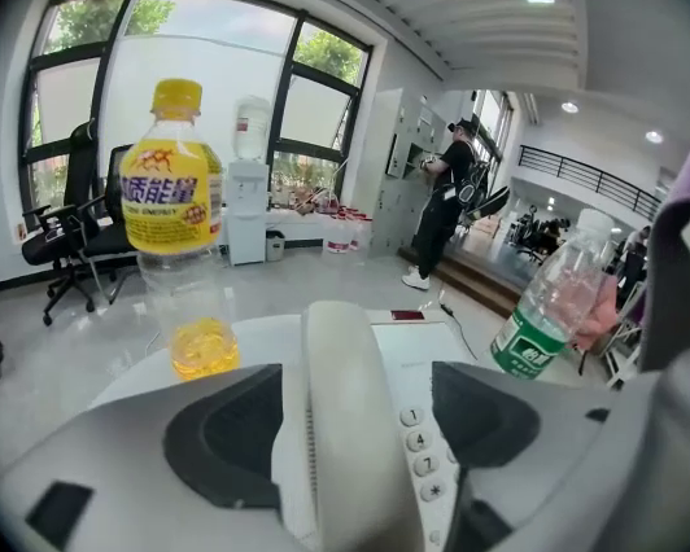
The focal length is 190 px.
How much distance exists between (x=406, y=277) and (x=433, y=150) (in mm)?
1692

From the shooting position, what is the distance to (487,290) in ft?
6.17

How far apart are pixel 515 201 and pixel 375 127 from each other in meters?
8.08

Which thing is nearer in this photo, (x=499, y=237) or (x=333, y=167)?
(x=333, y=167)

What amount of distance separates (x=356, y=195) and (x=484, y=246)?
2880 millimetres

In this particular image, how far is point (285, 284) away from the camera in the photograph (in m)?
1.57

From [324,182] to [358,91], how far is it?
1265 mm

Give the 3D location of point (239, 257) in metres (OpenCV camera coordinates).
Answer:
(-0.939, -0.161, 1.619)

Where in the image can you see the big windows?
(326,110)

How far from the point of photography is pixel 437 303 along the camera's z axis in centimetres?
172.2

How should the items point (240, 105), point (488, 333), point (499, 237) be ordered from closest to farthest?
point (240, 105)
point (488, 333)
point (499, 237)

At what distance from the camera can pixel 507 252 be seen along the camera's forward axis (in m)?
3.35

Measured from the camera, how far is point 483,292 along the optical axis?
1846 mm

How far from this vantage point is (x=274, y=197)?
6.386ft

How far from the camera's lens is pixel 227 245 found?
1722 millimetres

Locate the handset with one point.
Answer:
(358,454)

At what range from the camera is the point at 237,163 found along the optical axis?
4.037 feet

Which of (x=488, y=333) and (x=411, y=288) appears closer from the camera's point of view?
(x=488, y=333)

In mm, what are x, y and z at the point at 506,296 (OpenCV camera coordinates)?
(1812, 245, 1783)
